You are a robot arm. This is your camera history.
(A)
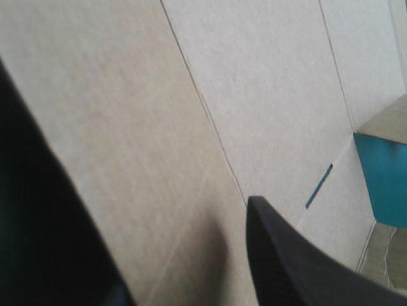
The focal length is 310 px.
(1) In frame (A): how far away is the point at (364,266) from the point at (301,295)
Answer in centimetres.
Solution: 25.6 cm or so.
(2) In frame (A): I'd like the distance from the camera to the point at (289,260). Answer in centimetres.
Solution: It's roughly 7.5 cm from the lens.
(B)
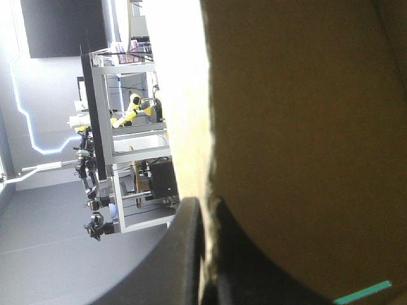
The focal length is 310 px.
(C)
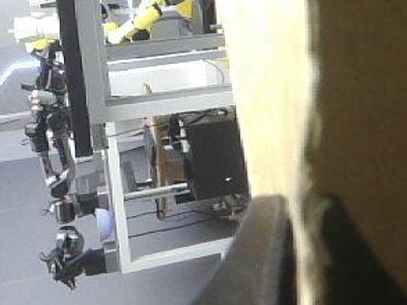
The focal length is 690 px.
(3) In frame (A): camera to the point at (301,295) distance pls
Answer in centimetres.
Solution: 6.0 cm.
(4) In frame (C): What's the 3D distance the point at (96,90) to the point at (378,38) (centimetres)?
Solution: Roughly 200.5 cm.
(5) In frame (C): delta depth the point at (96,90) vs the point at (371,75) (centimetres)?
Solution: Estimated 196.8 cm.
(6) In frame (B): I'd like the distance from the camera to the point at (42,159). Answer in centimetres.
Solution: Close to 517.7 cm.
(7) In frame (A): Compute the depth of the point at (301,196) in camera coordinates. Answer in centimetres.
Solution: It's 20.5 cm away.
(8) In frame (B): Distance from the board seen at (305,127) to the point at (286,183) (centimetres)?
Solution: 2.1 cm or so.
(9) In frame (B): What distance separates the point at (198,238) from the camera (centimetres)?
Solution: 9.5 cm.
